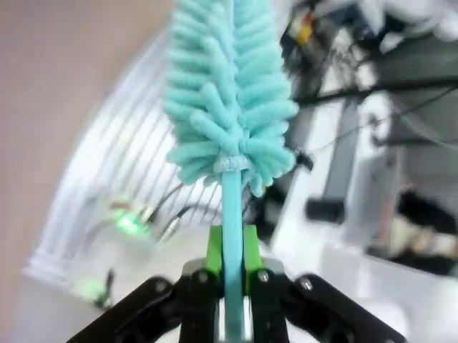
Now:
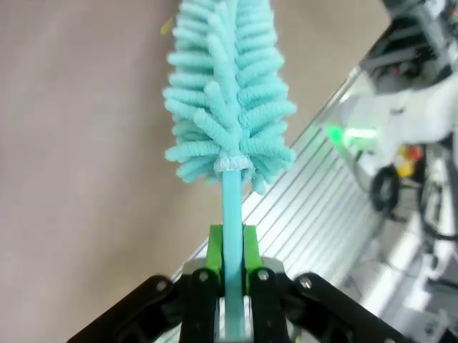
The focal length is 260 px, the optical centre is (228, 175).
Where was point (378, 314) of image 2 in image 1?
[331, 157]
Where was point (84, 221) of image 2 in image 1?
[54, 36]
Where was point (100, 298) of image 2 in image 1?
[66, 95]
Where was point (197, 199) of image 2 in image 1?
[132, 16]
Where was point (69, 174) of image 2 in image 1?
[44, 10]
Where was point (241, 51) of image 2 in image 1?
moved
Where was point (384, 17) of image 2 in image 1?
out of view
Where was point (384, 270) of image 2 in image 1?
[318, 111]
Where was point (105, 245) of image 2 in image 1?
[69, 50]
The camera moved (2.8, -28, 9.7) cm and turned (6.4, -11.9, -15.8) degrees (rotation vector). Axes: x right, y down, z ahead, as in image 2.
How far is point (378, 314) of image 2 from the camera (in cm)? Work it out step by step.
In image 1: (331, 157)
Lens distortion: too large to triangulate
Depth ≈ 60.8 cm
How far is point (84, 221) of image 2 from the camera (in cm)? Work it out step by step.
In image 1: (54, 36)
Lens distortion: too large to triangulate
Depth ≈ 25.8 cm
